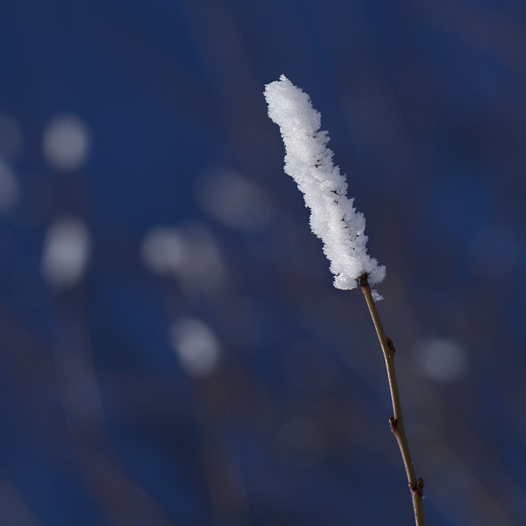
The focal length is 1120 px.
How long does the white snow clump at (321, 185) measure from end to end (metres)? 0.04 metres
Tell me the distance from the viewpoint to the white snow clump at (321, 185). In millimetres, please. 212 millimetres
